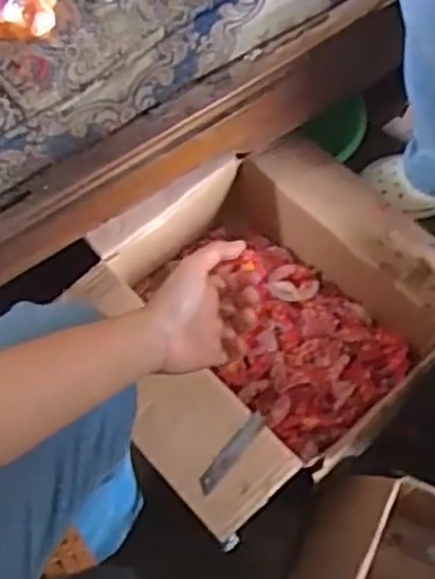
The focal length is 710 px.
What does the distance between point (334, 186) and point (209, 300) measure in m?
0.462

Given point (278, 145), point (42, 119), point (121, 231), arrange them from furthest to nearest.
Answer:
point (278, 145)
point (121, 231)
point (42, 119)

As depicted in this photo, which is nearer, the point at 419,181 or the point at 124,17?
the point at 124,17

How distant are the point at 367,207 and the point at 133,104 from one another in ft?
1.152

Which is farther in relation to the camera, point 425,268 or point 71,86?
point 425,268

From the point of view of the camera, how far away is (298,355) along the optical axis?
90.0 centimetres

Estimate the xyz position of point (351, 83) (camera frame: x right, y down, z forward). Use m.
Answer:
(0.174, -0.272, 0.953)

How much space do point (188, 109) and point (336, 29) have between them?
0.215 metres

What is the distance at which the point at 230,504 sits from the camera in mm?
748

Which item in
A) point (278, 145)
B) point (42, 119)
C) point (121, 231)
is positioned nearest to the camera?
point (42, 119)

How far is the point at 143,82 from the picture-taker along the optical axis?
0.741 metres

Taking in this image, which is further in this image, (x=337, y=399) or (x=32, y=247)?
(x=337, y=399)

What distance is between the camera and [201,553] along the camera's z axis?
2.747 feet

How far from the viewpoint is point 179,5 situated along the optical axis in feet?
2.522

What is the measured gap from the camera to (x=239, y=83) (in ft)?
2.575

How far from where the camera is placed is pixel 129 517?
2.605 feet

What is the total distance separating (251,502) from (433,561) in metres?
0.257

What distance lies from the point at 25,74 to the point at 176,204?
0.898ft

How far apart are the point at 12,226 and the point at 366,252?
0.439 m

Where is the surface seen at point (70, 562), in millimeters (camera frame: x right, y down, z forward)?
(-114, 210, 546)

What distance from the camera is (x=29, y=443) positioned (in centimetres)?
44.8

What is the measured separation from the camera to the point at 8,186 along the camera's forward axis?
0.706 m

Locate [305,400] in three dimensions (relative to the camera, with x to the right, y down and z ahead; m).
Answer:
(0.106, 0.135, 0.888)
